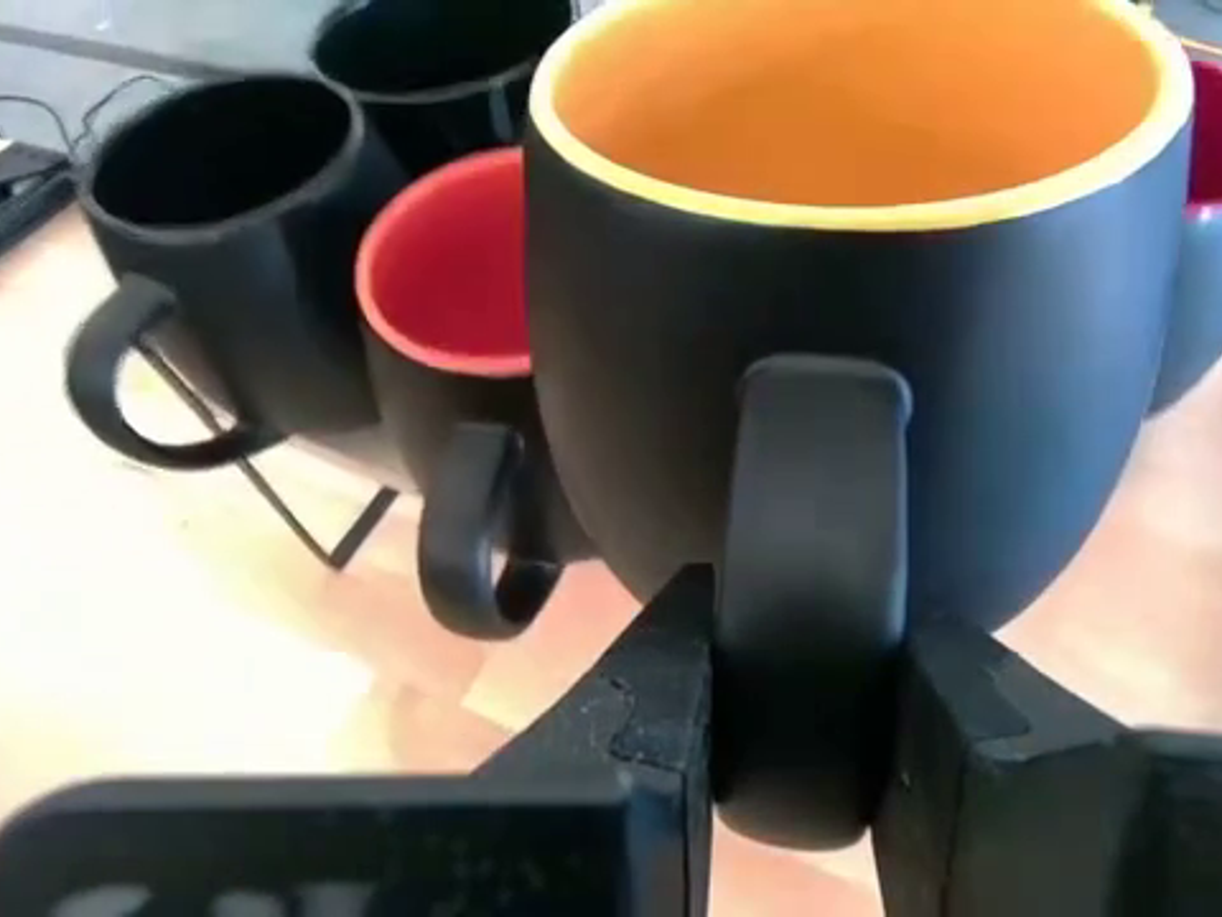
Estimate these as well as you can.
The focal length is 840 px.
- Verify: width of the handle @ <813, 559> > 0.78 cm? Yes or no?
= yes
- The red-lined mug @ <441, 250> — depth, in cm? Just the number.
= 23.6
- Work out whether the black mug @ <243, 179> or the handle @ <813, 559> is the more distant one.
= black mug
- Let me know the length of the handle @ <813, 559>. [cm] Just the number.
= 5.4
